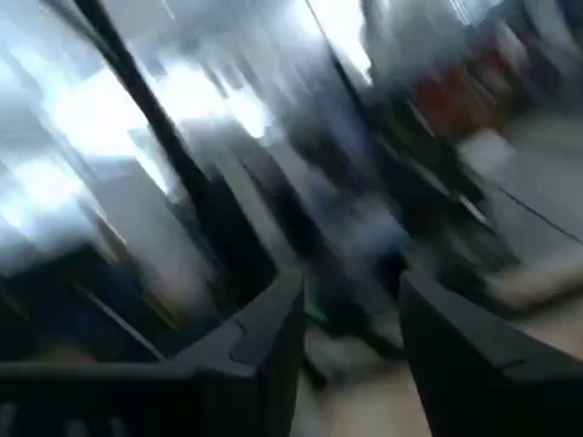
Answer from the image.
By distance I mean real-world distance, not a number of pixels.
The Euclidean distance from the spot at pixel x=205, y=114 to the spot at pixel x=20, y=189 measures 1.23 meters.
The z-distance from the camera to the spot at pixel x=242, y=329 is 0.07 meters.
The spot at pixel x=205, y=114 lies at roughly 2.85 meters from the camera.
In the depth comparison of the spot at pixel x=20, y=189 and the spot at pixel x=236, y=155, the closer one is the spot at pixel x=20, y=189.
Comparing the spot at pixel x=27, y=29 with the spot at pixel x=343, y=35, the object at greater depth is the spot at pixel x=343, y=35.
